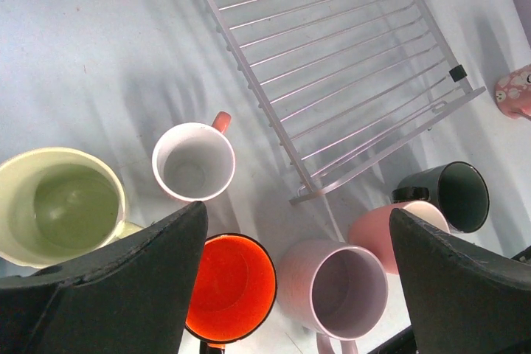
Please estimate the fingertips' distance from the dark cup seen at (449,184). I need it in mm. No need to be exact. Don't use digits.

Three hundred fifty-one millimetres.

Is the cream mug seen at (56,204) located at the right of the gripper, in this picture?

No.

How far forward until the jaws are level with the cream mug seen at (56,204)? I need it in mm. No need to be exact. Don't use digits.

Eighty-eight millimetres.

